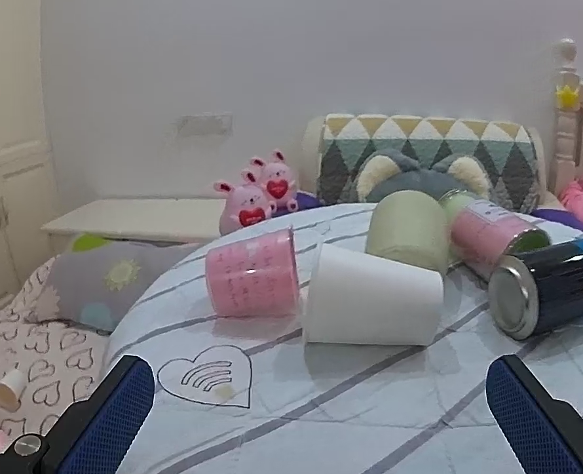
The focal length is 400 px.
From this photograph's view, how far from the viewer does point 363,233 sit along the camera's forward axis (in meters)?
0.477

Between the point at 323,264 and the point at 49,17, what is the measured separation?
2.073 metres

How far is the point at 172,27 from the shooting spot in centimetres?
137.1

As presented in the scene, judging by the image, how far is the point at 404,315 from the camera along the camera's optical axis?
0.247 meters

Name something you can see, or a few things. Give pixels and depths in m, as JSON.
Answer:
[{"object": "round table", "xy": [392, 467], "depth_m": 0.171}]

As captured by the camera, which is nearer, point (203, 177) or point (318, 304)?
point (318, 304)

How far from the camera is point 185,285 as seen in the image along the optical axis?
36.9 cm

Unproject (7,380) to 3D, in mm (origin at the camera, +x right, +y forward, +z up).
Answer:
(-696, 757, -342)

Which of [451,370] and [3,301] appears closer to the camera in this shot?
[451,370]

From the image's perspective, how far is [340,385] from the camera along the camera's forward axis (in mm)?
235

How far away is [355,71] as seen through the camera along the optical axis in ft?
4.105

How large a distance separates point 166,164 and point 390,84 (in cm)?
93.4

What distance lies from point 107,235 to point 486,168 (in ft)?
4.083

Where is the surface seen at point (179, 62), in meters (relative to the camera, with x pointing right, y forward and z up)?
(-0.438, 1.417, 0.669)

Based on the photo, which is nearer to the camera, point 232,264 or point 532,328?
point 532,328

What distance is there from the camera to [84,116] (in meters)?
1.635

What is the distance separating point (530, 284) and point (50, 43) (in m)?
2.131

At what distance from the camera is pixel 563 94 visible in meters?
0.999
